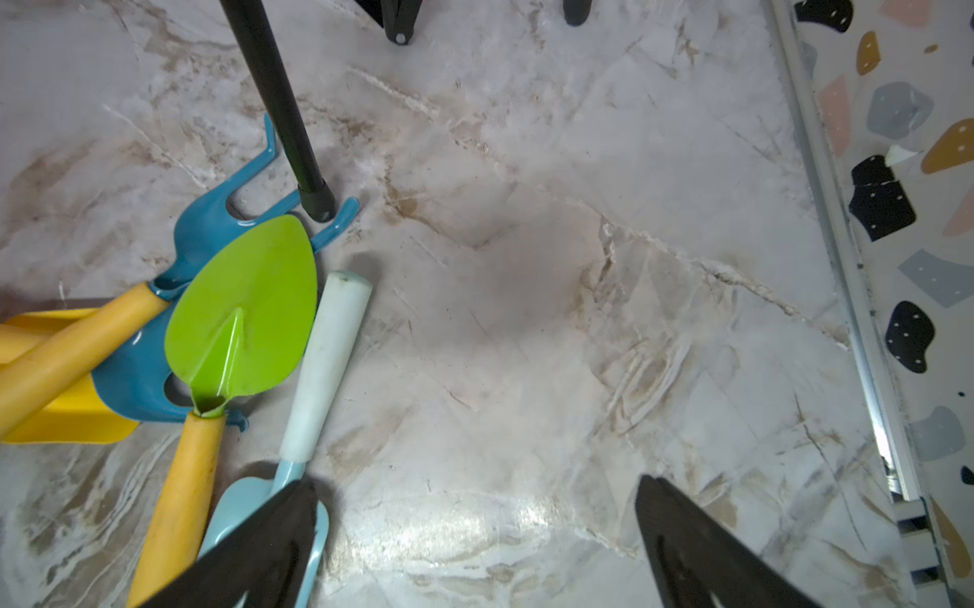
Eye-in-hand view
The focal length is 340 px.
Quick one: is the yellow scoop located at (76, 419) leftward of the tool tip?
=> Yes.
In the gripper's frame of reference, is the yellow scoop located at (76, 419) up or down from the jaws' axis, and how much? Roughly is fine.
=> 0.06 meters down.
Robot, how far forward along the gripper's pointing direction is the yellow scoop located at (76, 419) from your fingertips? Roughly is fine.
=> 0.08 meters.
